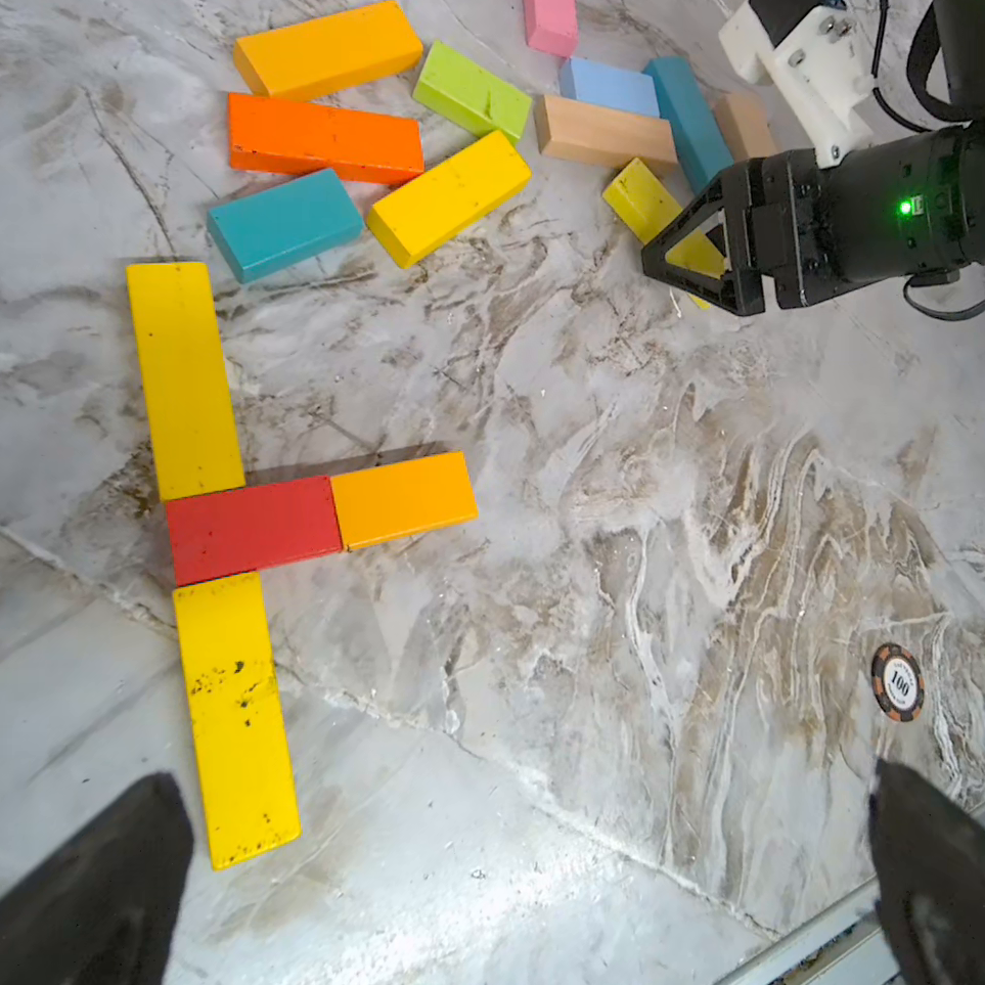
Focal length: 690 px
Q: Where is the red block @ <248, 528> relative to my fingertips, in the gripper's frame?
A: Left 10.6 cm, down 6.7 cm and forward 15.5 cm.
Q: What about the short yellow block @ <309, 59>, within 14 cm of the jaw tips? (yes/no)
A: No.
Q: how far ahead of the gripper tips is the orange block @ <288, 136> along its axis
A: 27.3 cm.
